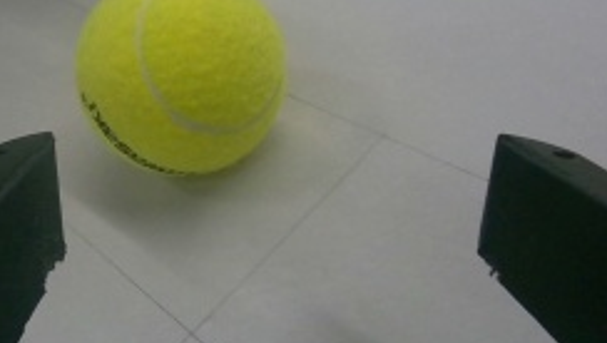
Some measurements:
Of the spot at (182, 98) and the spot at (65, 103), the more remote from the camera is the spot at (65, 103).
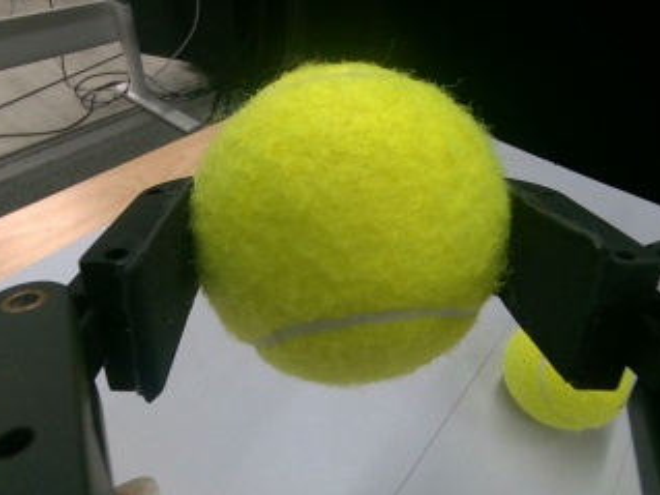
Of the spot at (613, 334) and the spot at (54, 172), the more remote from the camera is the spot at (54, 172).
